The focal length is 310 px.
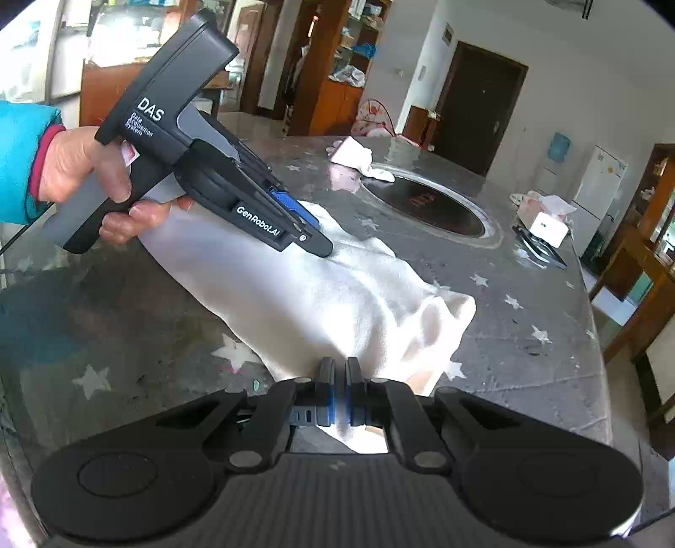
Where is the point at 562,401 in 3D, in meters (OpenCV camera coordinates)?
(0.191, 0.094, 0.204)

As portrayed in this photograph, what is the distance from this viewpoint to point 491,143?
11.809ft

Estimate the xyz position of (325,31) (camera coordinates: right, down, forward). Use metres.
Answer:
(-0.119, -2.763, 2.479)

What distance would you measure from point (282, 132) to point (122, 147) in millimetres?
3863

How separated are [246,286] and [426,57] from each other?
409.4 centimetres

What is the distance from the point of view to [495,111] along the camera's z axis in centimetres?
337.3

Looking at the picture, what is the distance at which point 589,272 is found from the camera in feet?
9.417

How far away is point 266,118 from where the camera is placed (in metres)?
4.032

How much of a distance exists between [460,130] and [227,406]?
471.5cm

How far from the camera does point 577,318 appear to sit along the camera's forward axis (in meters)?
0.330

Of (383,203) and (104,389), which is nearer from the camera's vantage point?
(104,389)

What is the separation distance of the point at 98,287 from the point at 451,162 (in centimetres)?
103.9

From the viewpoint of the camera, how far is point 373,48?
297.8 cm

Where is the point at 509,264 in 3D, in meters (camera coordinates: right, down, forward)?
(0.240, -0.037, 0.389)

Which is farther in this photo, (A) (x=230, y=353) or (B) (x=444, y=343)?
(B) (x=444, y=343)

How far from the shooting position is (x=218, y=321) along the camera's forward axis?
18.7 centimetres

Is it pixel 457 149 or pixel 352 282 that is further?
pixel 457 149

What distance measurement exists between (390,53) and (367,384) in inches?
162.45

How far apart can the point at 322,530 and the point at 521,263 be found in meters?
0.468

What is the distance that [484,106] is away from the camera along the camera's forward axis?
342.6 cm

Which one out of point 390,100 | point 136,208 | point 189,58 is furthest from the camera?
point 390,100

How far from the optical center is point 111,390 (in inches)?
4.99

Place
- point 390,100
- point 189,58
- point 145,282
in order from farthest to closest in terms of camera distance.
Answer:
point 390,100
point 145,282
point 189,58
